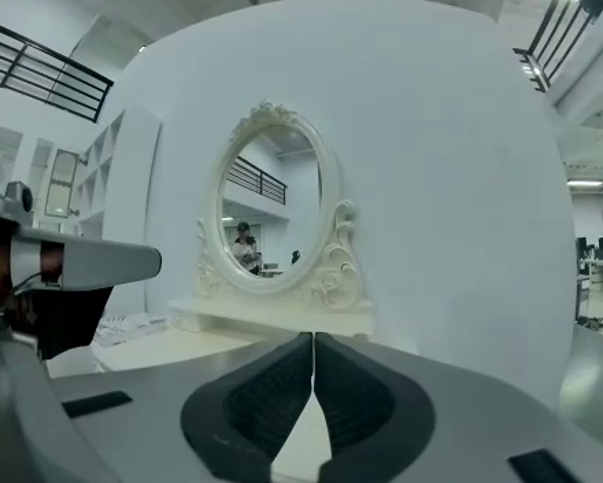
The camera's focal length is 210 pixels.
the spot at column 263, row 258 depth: 746 mm
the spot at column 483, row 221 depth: 465 mm
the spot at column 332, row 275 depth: 582 mm
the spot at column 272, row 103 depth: 691 mm
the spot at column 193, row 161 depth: 919 mm
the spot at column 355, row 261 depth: 578 mm
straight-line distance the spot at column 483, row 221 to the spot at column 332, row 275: 465 mm
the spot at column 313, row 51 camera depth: 693 mm
